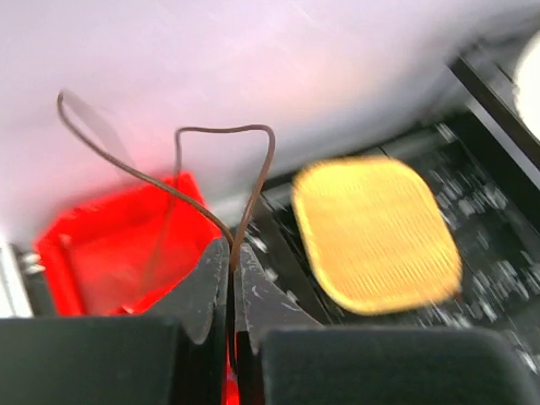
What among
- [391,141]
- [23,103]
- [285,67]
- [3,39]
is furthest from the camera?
[391,141]

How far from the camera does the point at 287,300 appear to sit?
3.67 inches

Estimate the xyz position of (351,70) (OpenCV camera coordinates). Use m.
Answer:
(0.089, -0.145, 0.473)

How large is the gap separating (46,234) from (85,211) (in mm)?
48

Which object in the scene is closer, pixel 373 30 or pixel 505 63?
pixel 373 30

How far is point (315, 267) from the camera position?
19.57 inches

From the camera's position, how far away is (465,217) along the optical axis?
65.8 centimetres

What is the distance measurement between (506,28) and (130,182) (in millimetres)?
461

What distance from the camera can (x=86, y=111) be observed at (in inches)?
12.71

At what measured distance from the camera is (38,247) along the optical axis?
1.381 ft

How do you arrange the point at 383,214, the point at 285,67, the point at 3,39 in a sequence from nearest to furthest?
the point at 3,39 < the point at 285,67 < the point at 383,214

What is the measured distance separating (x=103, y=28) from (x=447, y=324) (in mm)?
537

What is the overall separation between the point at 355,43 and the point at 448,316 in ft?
1.243

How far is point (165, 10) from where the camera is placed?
0.273 meters

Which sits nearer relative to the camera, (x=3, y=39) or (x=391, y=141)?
(x=3, y=39)

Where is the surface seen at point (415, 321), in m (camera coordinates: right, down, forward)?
(0.187, 0.154, 0.563)

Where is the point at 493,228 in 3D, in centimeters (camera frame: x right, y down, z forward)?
(33.8, 4.0, 66.5)

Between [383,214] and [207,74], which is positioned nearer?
[207,74]

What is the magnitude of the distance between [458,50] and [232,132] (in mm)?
249

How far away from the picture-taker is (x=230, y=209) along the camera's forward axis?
0.571 metres

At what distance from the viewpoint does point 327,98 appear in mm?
509

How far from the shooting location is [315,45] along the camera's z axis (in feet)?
1.292

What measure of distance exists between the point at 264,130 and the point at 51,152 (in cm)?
24.0
